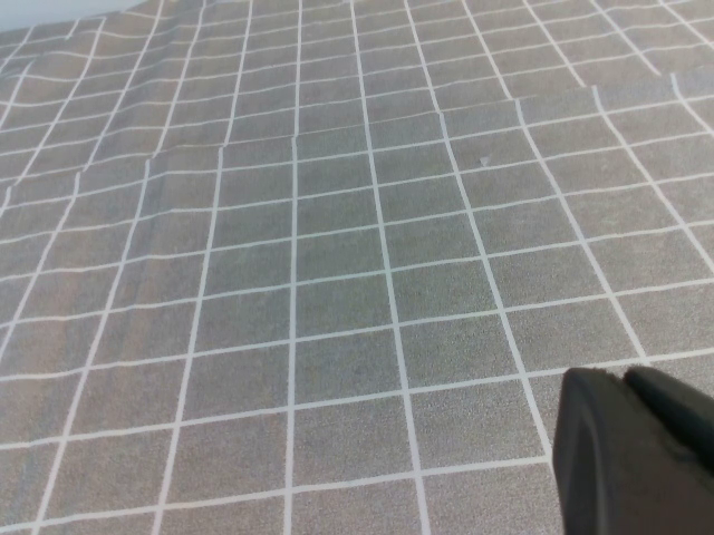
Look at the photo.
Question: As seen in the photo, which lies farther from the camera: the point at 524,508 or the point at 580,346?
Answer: The point at 580,346.

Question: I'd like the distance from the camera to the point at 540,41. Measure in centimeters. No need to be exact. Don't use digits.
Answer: Fifty-three centimetres.

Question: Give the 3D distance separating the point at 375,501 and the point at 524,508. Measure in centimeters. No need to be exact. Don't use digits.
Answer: Five centimetres.

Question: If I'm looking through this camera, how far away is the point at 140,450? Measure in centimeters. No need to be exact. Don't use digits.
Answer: Twenty-eight centimetres.

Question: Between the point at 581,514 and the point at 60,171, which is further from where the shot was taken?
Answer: The point at 60,171.

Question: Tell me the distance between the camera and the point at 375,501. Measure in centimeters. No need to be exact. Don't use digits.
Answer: Twenty-five centimetres.

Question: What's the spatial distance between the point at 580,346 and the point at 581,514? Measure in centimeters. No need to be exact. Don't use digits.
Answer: Twenty centimetres.

